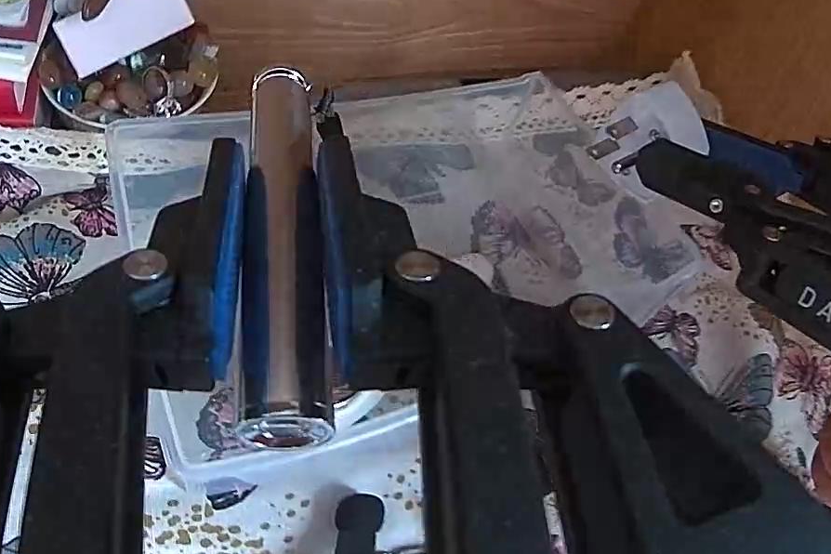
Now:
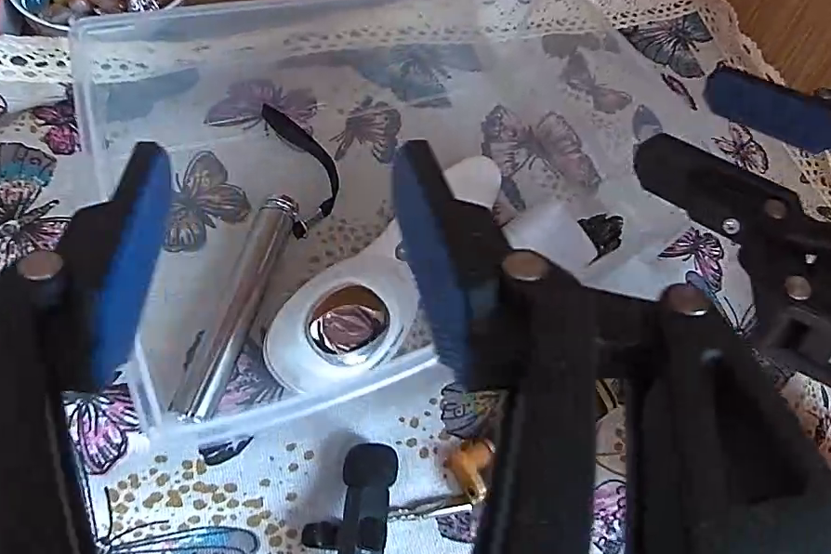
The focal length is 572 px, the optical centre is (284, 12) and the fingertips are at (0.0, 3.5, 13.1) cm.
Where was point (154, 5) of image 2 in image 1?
[178, 107]
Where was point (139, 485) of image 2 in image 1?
[153, 524]
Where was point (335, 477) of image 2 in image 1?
[328, 523]
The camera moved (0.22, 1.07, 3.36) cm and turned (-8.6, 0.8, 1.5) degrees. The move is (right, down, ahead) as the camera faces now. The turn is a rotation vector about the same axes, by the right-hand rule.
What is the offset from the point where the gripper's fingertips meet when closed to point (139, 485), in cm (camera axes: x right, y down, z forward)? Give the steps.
In image 1: (153, 524)
Lens distortion: too large to triangulate
Estimated depth ≈ 14.1 cm
Right of the camera ≈ -4.9 cm
Down from the camera ≈ 16.2 cm
Offset = (right, down, depth) − fingertips = (-4.9, 16.2, 14.1) − (0.0, 3.5, 13.1) = (-4.9, 12.7, 1.0) cm
If I closed now, would that point be between the fingertips? no
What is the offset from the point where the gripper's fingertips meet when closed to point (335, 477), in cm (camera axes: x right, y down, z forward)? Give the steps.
In image 1: (328, 523)
Lens distortion: too large to triangulate
Estimated depth ≈ 15.3 cm
Right of the camera ≈ 1.8 cm
Down from the camera ≈ 16.6 cm
Offset = (right, down, depth) − fingertips = (1.8, 16.6, 15.3) − (0.0, 3.5, 13.1) = (1.8, 13.1, 2.2) cm
If I closed now, would that point be between the fingertips? no
